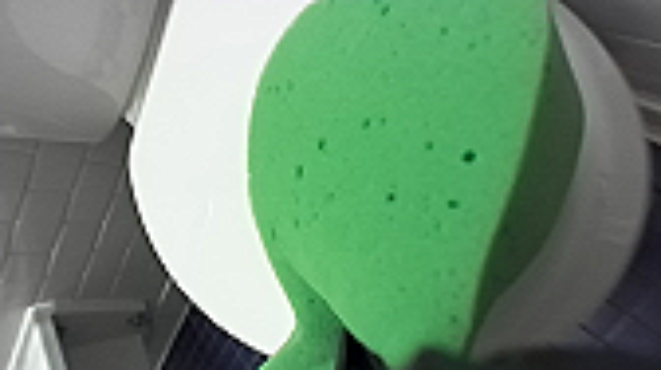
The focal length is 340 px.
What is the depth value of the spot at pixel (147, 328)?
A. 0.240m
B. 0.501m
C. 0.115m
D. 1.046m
D.
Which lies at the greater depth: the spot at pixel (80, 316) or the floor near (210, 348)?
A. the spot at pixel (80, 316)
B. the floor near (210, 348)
B.
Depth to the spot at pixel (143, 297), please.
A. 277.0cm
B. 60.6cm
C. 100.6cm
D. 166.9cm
C.
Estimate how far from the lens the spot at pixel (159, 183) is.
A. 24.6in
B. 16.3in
B.
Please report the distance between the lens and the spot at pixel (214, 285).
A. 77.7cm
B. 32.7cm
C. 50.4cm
B.
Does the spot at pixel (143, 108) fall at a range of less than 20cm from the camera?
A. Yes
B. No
B.
